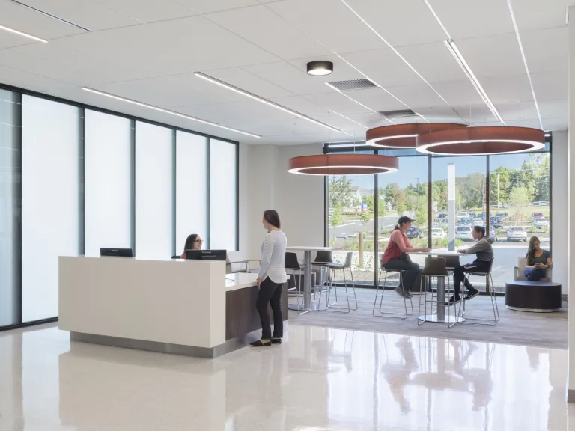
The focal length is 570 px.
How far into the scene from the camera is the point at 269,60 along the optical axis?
21.3ft

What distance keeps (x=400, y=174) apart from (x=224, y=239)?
4.32 metres

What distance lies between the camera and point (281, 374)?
5.46 metres

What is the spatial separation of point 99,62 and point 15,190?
7.72 feet

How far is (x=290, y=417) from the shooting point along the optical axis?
4.25 metres

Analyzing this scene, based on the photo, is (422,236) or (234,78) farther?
(422,236)

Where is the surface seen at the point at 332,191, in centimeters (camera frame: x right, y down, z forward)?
(110, -57, 1376)

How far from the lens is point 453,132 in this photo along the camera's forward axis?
7.44m

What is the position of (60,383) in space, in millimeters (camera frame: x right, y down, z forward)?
(-2066, 1529, 5152)

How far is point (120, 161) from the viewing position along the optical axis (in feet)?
31.0

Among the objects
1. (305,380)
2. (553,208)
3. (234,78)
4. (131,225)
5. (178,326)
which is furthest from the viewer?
(553,208)

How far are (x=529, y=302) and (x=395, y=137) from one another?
3.81 metres

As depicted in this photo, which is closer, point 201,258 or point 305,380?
point 305,380

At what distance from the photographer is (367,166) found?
9.61 meters

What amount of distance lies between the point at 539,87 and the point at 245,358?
5.29m

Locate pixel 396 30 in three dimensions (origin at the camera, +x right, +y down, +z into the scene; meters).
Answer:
(1.05, -1.79, 5.46)

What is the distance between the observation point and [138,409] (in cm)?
440

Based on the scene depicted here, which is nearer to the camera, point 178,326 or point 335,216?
point 178,326

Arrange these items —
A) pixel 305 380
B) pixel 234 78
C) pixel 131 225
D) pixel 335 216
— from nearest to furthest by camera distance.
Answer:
pixel 305 380 → pixel 234 78 → pixel 131 225 → pixel 335 216

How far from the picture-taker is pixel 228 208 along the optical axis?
1279 centimetres

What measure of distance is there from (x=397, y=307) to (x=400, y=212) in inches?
144

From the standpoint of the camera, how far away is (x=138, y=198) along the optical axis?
388 inches

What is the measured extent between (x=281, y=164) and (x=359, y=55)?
7665 millimetres
